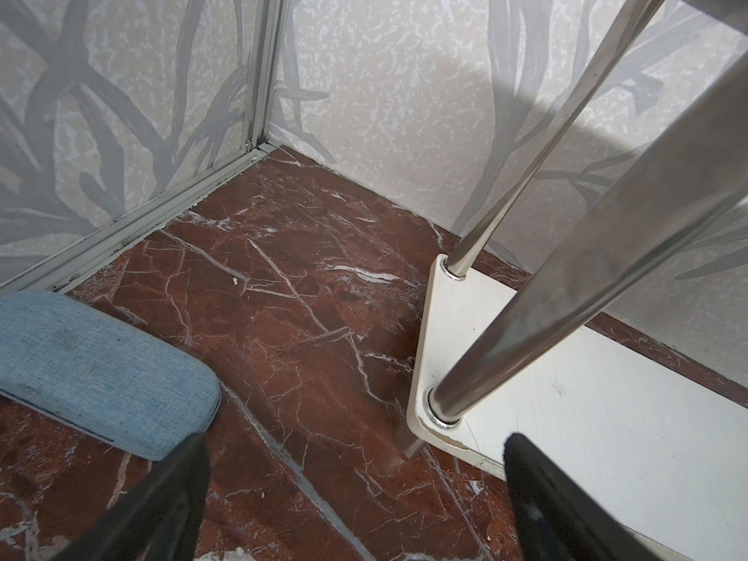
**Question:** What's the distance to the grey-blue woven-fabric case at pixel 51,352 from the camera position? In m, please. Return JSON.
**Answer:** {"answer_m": 0.203}

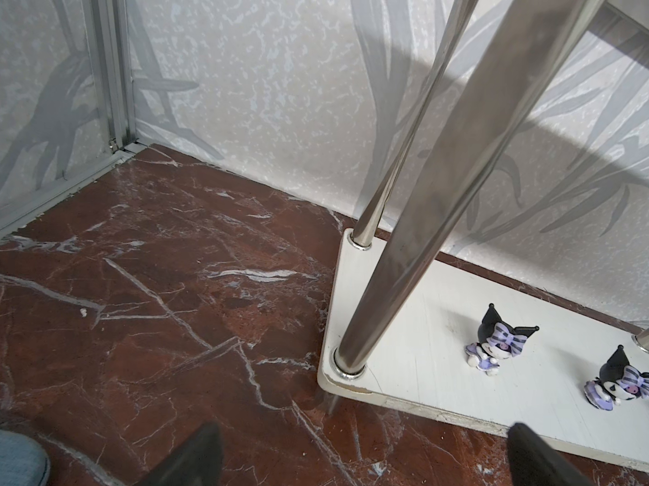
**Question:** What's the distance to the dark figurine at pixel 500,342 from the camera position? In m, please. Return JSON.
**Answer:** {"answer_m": 0.268}

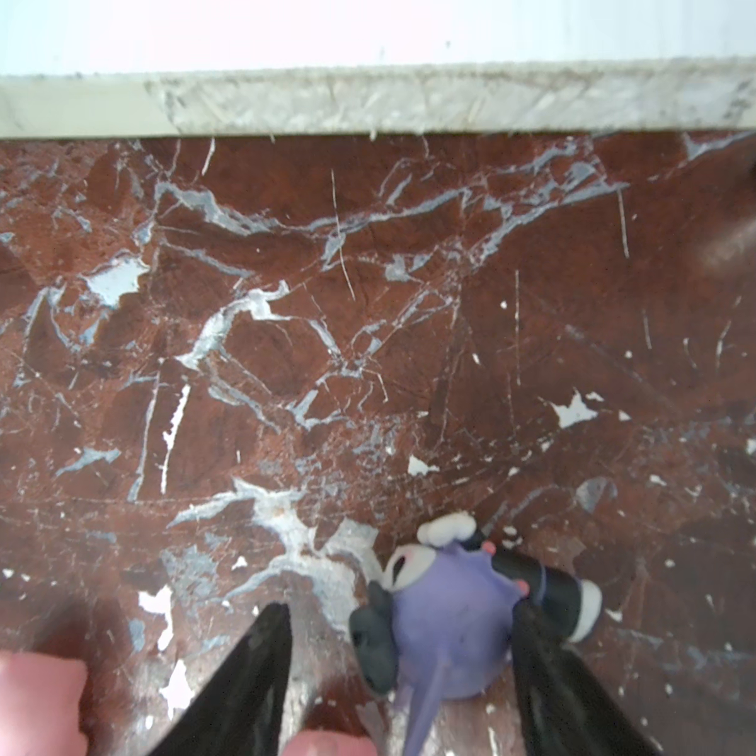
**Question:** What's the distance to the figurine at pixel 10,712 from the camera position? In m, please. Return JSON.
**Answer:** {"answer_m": 0.108}

